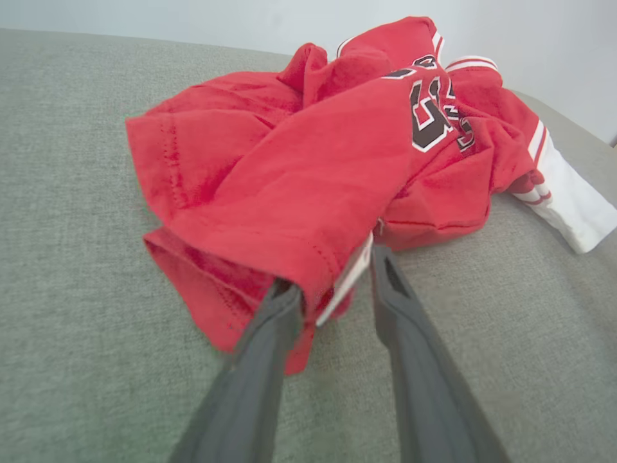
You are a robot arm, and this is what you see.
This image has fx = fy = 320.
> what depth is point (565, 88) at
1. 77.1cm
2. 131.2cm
1.
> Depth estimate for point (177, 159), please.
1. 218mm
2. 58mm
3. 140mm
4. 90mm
3.
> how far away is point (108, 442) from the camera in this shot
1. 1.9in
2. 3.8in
2.
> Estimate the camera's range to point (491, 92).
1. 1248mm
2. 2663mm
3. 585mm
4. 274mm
4.
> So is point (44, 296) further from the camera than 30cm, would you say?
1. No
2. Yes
1.
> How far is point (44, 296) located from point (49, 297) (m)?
0.002m.
